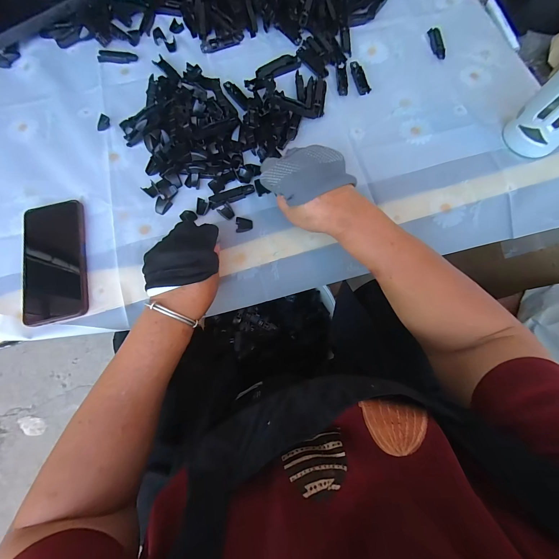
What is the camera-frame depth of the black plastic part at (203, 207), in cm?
38.9
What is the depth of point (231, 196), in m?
0.391
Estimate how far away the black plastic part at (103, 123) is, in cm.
43.1
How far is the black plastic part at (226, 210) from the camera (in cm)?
38.9
